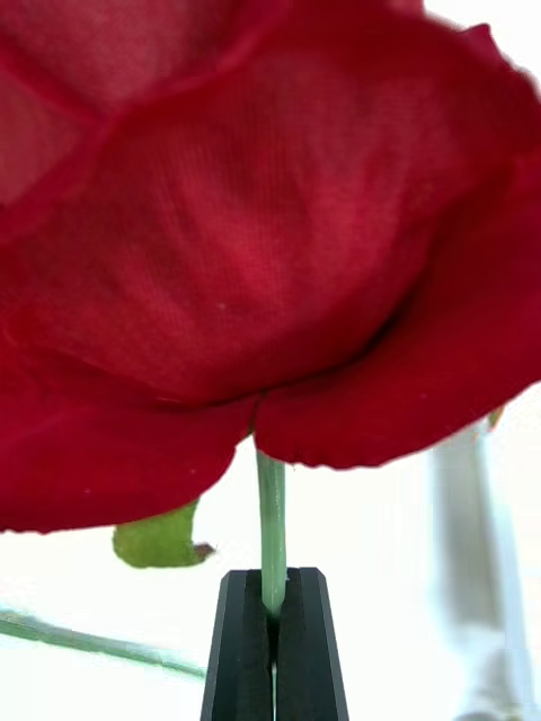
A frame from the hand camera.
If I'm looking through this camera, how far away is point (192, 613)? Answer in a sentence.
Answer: It's about 24.6 centimeters away.
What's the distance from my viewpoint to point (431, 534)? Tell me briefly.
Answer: Depth: 26.1 centimeters.
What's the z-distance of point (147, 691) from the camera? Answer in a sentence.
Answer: I'd say 24.8 centimeters.
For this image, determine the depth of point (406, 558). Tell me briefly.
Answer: 26.1 centimeters, roughly.
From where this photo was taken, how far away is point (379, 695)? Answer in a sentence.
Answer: It's about 27.1 centimeters away.
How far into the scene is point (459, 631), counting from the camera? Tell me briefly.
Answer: Around 27.3 centimeters.
